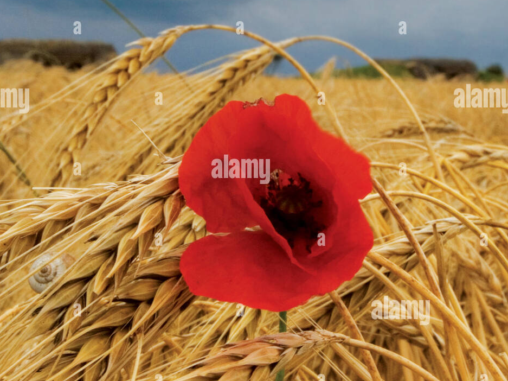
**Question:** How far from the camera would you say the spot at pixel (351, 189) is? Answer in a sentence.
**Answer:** Looking through the camera, the spot at pixel (351, 189) is about 21.5 cm away.

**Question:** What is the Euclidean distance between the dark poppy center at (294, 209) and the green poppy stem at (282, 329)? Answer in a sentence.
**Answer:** Between the dark poppy center at (294, 209) and the green poppy stem at (282, 329), the distance is 4.4 cm.

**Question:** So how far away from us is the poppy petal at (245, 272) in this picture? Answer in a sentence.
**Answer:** The poppy petal at (245, 272) appears at a camera distance of 21.4 cm.

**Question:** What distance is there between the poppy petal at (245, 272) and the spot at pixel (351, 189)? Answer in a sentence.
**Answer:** Measured in 3D, the distance from the poppy petal at (245, 272) to the spot at pixel (351, 189) is 4.3 cm.

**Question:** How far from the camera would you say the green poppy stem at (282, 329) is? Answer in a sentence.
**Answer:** In camera coordinates, the green poppy stem at (282, 329) has a depth of 24.2 cm.

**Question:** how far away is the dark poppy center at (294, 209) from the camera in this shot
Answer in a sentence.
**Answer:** Relative to the camera, the dark poppy center at (294, 209) sits at a depth of 23.8 cm.

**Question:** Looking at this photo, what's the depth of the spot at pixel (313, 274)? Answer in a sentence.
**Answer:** In this image, the depth of the spot at pixel (313, 274) is roughly 21.1 cm.

